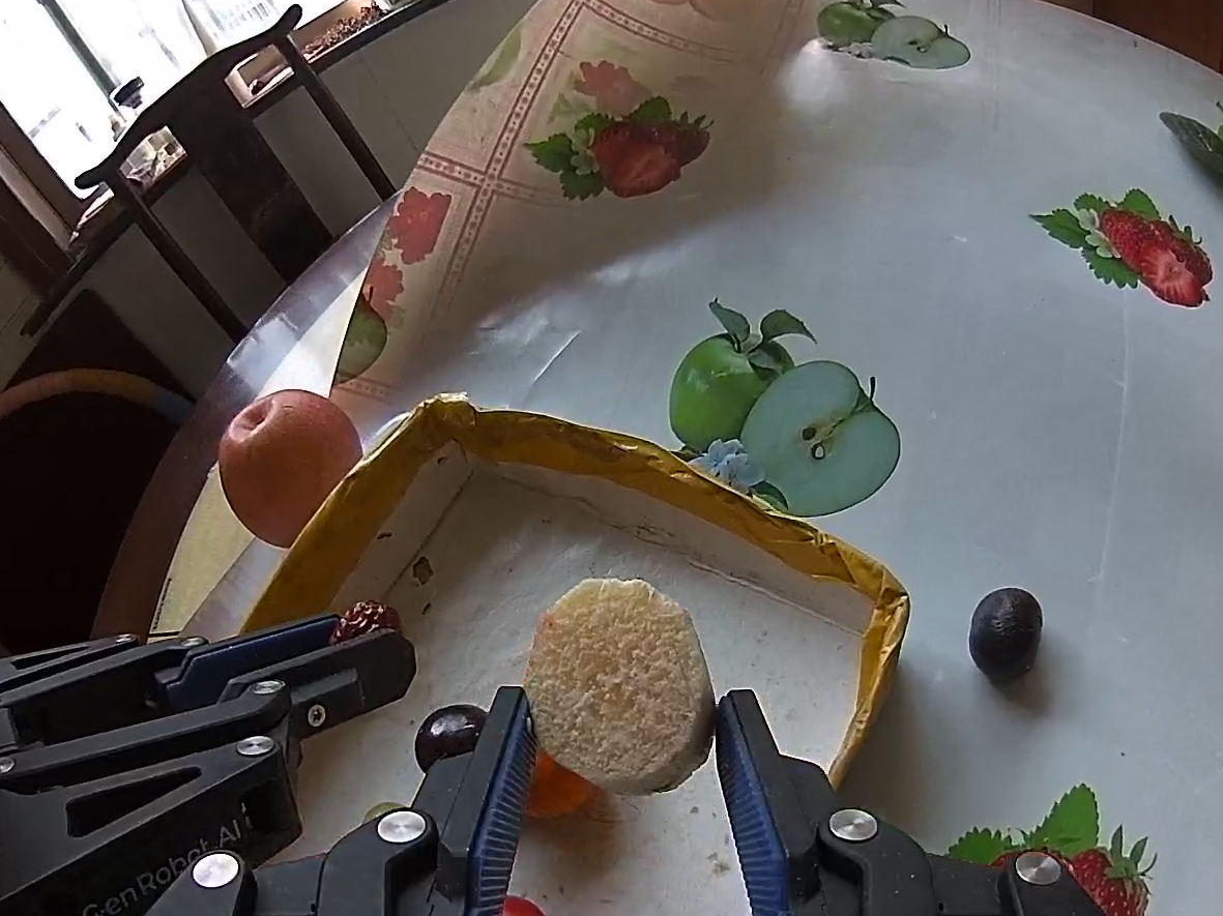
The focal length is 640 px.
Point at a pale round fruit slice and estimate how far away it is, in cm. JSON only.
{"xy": [616, 699], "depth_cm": 11.1}
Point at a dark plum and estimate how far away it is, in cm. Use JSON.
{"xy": [1003, 631], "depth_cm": 15.7}
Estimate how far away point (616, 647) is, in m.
0.114
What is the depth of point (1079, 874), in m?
0.132
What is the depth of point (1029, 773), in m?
0.152
